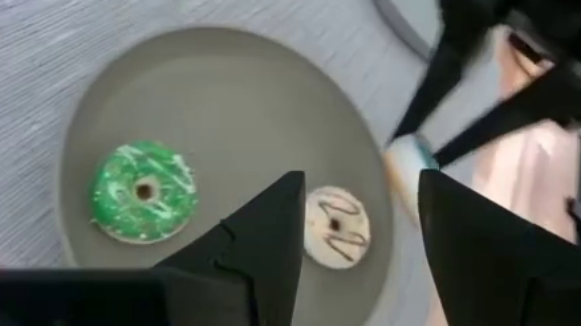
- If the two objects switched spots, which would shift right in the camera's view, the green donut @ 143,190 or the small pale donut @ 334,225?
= the green donut
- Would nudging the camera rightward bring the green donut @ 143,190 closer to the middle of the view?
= no
